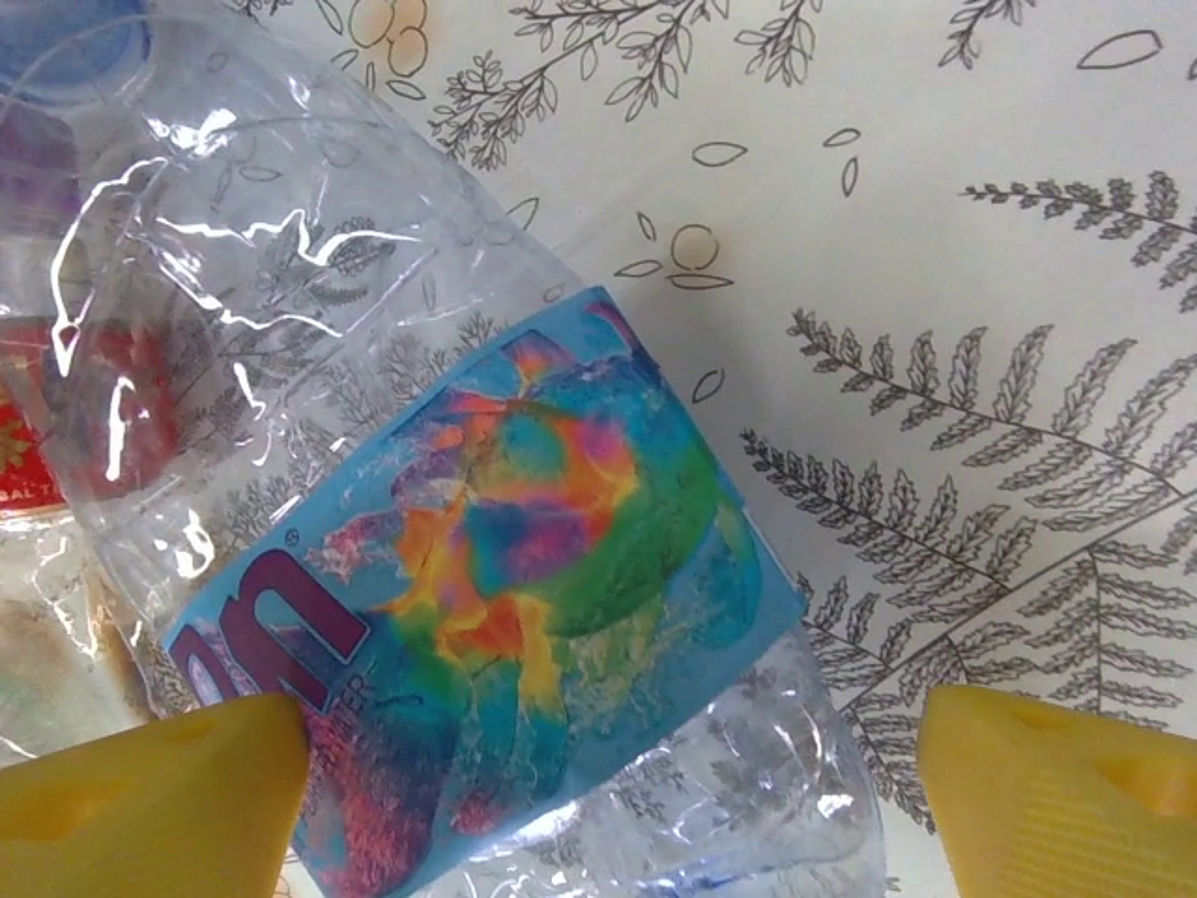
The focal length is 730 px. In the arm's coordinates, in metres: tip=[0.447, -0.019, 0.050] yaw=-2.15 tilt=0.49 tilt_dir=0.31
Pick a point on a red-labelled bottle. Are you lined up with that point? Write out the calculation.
Red-labelled bottle: at (38, 440)
Spot straight below the gripper: (613, 726)
Gap right in the picture ≈ -0.136 m
Gap up in the picture ≈ 0.031 m
Picture right, in the arm's axes = (cos(yaw), sin(yaw)) = (cos(-2.15), sin(-2.15)) = (-0.547, -0.837)
Picture up, in the arm's axes = (-sin(yaw), cos(yaw)) = (0.837, -0.547)
Move = gap right * picture right + gap up * picture up = -0.136 * (-0.547, -0.837) + 0.031 * (0.837, -0.547) = (0.100, 0.097) m
Target = tip + move = (0.447, -0.019) + (0.100, 0.097) = (0.547, 0.078) m
Distance to move = sqrt(0.100^2 + 0.097^2) = 0.139 m
Lined up (within 0.02 m)? 0.139 >= 0.02, so no
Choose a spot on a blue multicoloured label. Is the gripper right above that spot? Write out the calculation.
Blue multicoloured label: at (487, 543)
Spot straight below the gripper: (613, 726)
Gap right in the picture ≈ -0.009 m
Gap up in the picture ≈ 0.026 m
Picture right, in the arm's axes = (cos(yaw), sin(yaw)) = (cos(-2.15), sin(-2.15)) = (-0.547, -0.837)
Picture up, in the arm's axes = (-sin(yaw), cos(yaw)) = (0.837, -0.547)
Move = gap right * picture right + gap up * picture up = -0.009 * (-0.547, -0.837) + 0.026 * (0.837, -0.547) = (0.027, -0.007) m
Target = tip + move = (0.447, -0.019) + (0.027, -0.007) = (0.474, -0.026) m
Distance to move = sqrt(0.027^2 + (-0.007)^2) = 0.028 m
Lined up (within 0.02 m)? 0.028 >= 0.02, so no
